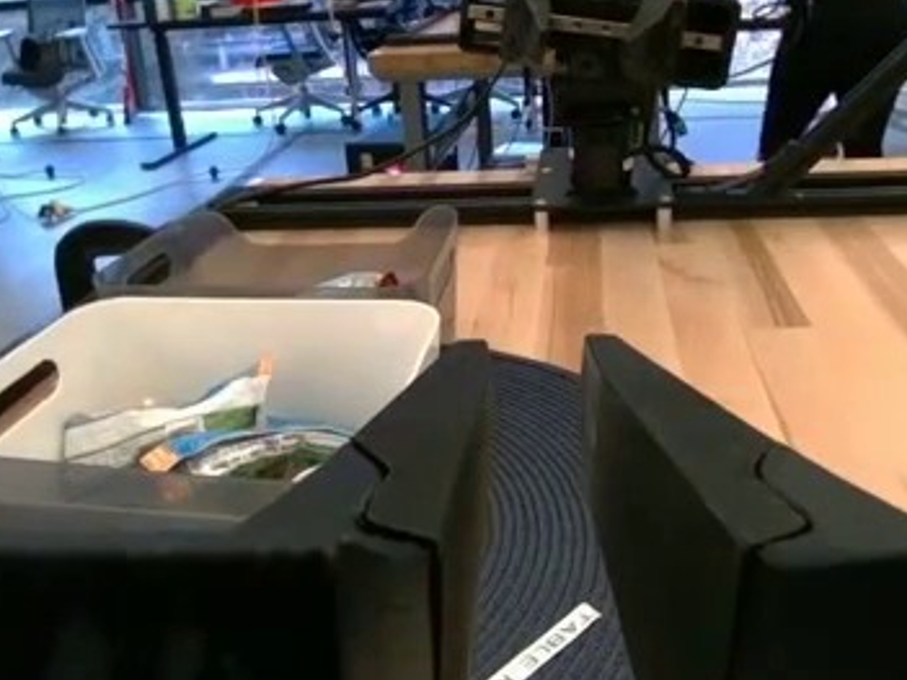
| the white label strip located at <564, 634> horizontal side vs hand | Right |
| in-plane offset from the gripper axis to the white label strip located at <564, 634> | 3 cm right; 19 cm down |
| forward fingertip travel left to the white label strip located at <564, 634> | 15 cm |
